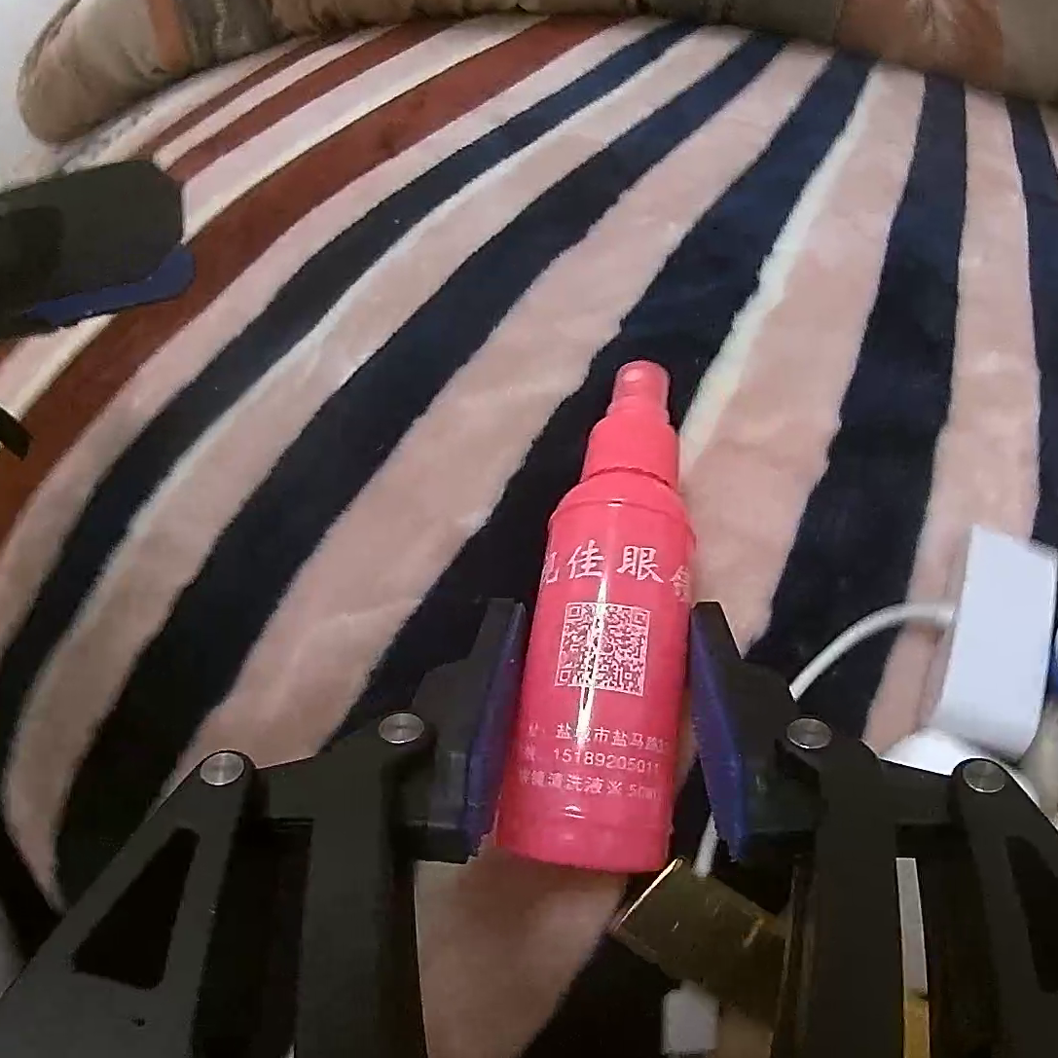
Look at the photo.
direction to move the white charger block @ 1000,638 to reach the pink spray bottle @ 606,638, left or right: left
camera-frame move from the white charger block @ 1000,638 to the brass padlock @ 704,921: 2.8 inches left, 1.6 inches down and 1.1 inches back
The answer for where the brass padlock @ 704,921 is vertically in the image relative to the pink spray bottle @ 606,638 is down.
